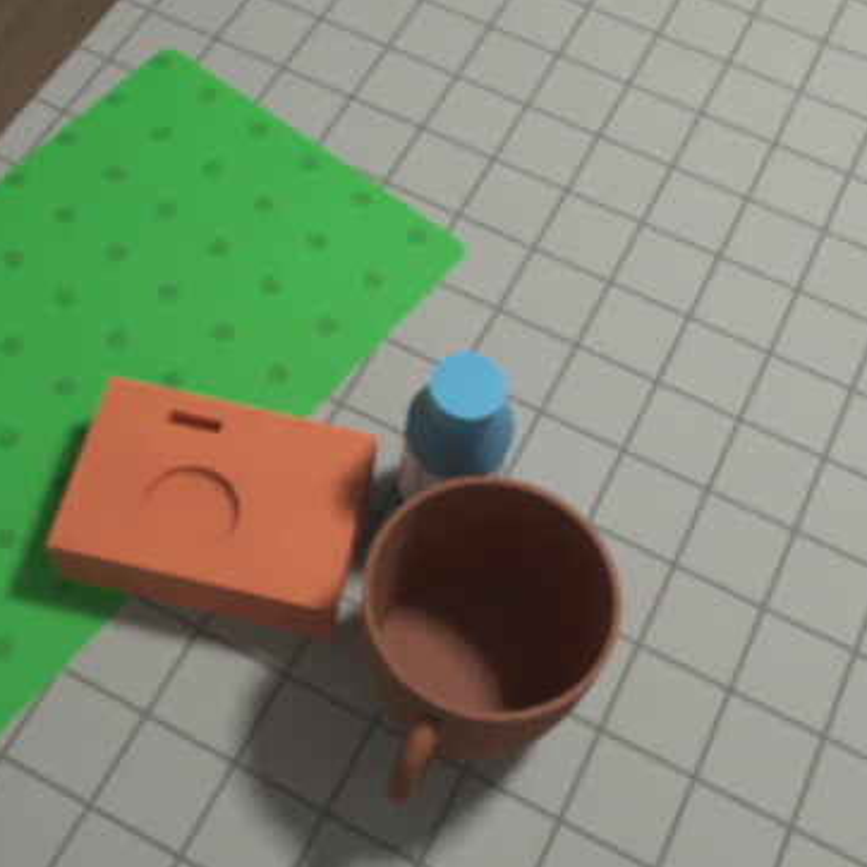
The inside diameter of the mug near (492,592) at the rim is 9.0 cm.
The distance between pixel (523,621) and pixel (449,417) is 10.8 cm.
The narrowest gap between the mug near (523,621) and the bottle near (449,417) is 1.1 cm.
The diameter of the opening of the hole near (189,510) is 4.2 cm.
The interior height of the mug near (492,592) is 7.9 cm.
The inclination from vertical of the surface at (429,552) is 6 deg.
